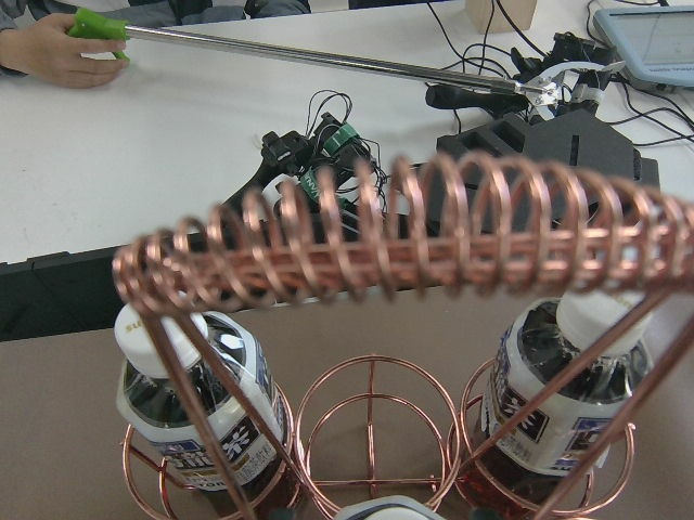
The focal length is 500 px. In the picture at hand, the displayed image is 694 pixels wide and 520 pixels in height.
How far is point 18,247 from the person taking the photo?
0.612 metres

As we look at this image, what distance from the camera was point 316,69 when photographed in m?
0.818

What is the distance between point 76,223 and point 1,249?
3.49 inches

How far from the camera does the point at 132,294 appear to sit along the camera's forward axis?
10.8 centimetres

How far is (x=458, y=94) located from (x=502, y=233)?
0.628 meters

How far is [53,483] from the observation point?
35.5 centimetres

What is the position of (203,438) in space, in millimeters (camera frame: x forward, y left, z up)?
(166, 47, -58)

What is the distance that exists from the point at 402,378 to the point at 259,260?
12.24 inches

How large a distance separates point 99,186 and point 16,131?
196 millimetres

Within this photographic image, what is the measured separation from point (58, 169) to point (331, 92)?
407mm

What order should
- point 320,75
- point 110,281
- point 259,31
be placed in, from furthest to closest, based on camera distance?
1. point 259,31
2. point 320,75
3. point 110,281

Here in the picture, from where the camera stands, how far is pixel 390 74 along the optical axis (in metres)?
0.680

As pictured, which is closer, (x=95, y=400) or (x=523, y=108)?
(x=95, y=400)

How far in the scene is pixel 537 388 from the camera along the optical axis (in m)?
0.205

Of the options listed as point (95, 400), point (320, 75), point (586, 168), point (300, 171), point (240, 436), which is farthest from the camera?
point (320, 75)

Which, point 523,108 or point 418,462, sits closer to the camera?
point 418,462

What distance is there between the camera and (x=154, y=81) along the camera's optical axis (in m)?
0.806

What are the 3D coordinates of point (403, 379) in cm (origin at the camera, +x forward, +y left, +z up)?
(39.6, -4.4, -9.2)

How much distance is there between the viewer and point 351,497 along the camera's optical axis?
1.138ft

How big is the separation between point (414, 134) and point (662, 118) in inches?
14.42

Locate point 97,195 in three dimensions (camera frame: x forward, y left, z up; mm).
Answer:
(662, 329, 89)

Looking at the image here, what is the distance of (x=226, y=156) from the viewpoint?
0.702m

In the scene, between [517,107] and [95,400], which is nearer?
[95,400]
